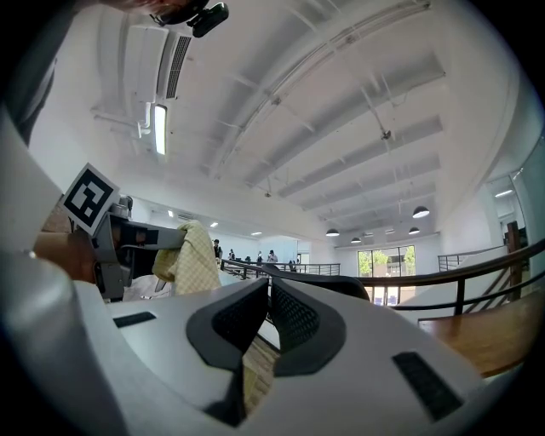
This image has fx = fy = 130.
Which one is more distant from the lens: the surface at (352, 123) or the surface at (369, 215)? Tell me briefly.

I think the surface at (369, 215).

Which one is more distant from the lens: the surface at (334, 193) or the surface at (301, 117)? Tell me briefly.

I think the surface at (334, 193).

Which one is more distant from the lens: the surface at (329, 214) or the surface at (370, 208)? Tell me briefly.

I think the surface at (329, 214).

